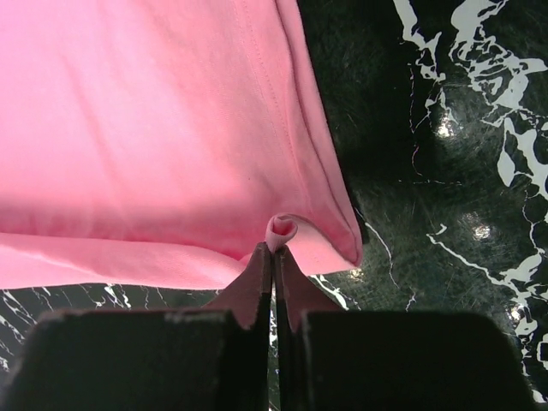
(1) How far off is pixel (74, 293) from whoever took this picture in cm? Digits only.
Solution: 31.2
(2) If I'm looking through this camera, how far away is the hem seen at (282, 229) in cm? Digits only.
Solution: 15.0
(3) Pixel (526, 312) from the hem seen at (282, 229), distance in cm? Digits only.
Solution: 13.5
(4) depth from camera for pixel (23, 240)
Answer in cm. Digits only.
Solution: 27.2
